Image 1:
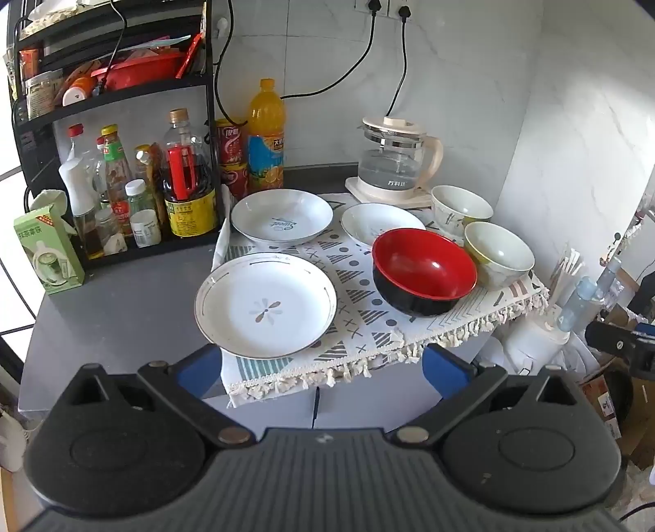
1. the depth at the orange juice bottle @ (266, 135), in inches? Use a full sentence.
Relative to the camera, the orange juice bottle @ (266, 135) sits at a depth of 23.0 inches.
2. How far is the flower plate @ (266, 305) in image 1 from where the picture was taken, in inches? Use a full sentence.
The camera's distance to the flower plate @ (266, 305) in image 1 comes out to 17.4 inches.
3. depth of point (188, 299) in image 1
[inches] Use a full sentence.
The estimated depth of point (188, 299) in image 1 from the camera is 17.7 inches.
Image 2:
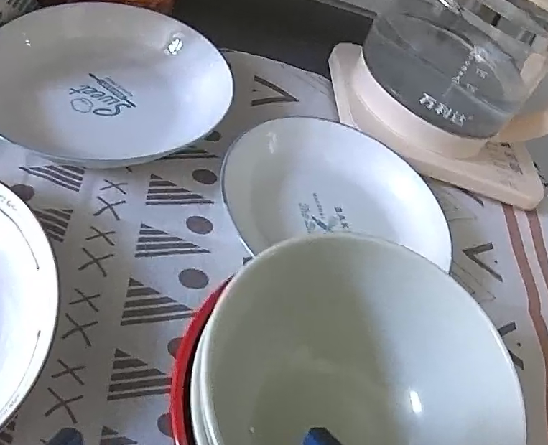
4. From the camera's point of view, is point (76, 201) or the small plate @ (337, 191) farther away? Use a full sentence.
When the small plate @ (337, 191) and point (76, 201) are compared by camera distance, the farther is the small plate @ (337, 191).
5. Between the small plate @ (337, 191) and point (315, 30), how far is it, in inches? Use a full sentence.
The direct distance between point (315, 30) and the small plate @ (337, 191) works out to 8.8 inches.
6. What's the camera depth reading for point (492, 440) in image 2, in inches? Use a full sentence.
The z-distance from the camera to point (492, 440) in image 2 is 8.3 inches.
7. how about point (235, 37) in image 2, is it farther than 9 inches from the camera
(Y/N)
Y.
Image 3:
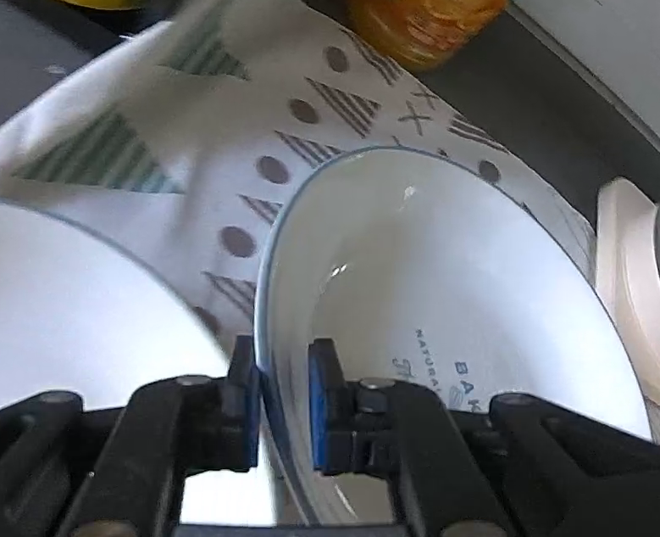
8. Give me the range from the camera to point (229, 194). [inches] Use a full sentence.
Point (229, 194) has a depth from the camera of 11.6 inches.
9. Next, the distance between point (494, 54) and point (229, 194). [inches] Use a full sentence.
The actual distance between point (494, 54) and point (229, 194) is close to 9.6 inches.
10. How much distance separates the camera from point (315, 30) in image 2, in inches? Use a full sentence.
Point (315, 30) in image 2 appears at a camera distance of 21.3 inches.
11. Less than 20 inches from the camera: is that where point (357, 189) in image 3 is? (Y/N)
Y.
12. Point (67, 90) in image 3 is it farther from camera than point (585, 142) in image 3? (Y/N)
N.
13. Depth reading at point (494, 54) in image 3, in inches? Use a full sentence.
The picture puts point (494, 54) in image 3 at a depth of 16.8 inches.
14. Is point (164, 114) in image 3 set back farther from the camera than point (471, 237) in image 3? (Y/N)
Y.
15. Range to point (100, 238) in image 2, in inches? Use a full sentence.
Looking through the camera, point (100, 238) in image 2 is about 12.7 inches away.
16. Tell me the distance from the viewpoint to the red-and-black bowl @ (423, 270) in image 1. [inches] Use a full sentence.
By my estimate, the red-and-black bowl @ (423, 270) in image 1 is 19.6 inches from the camera.
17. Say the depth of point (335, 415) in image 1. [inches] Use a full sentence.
Relative to the camera, point (335, 415) in image 1 sits at a depth of 22.8 inches.
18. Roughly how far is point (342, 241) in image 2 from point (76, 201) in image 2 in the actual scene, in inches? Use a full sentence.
The direct distance between point (342, 241) in image 2 and point (76, 201) in image 2 works out to 7.5 inches.
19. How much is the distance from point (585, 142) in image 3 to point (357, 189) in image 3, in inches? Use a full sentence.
The estimated distance from point (357, 189) in image 3 to point (585, 142) in image 3 is 13.1 inches.
